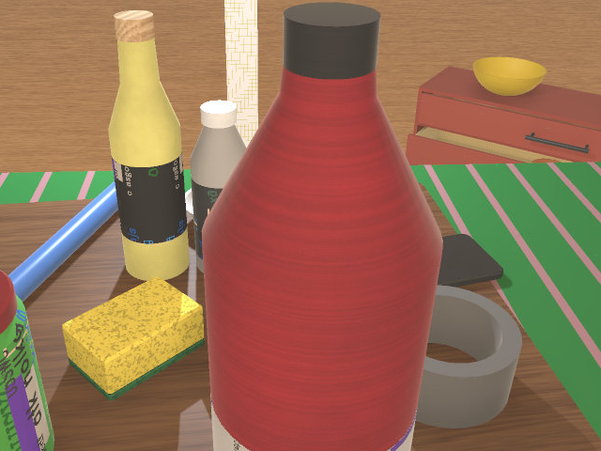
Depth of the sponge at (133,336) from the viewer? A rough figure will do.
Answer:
Around 49 centimeters.
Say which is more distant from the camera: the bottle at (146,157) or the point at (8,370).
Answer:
the bottle at (146,157)
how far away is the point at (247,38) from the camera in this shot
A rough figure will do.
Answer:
That's 205 centimeters.
